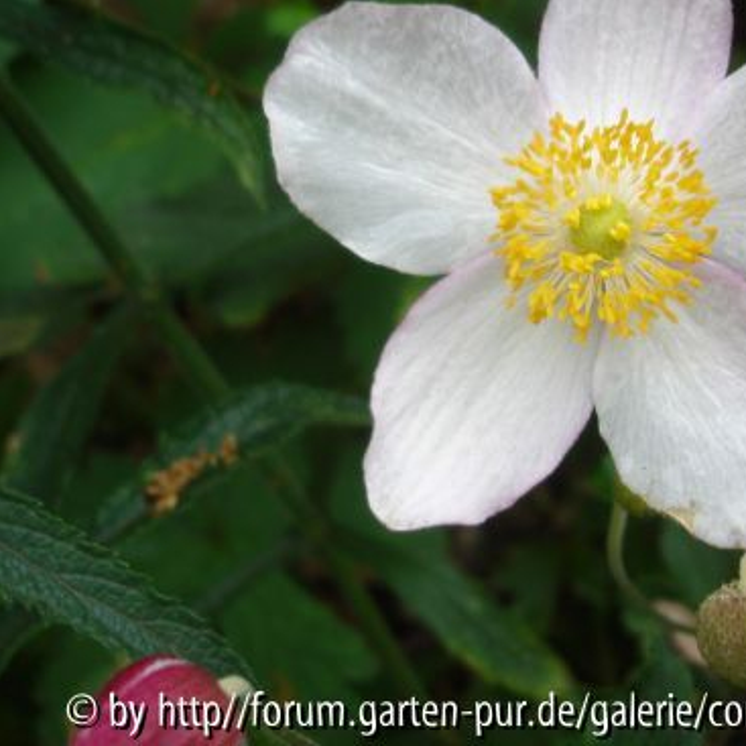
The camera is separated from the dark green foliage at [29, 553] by 19.4 cm.
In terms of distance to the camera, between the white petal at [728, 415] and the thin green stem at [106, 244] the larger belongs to the thin green stem.
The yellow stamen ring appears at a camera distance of 21.1 cm.
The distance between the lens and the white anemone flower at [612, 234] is 21.0 cm.
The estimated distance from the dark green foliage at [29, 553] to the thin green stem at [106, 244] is 6.0 cm.
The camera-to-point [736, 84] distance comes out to 20.4 cm.
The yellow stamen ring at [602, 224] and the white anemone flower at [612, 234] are 0.2 cm apart.
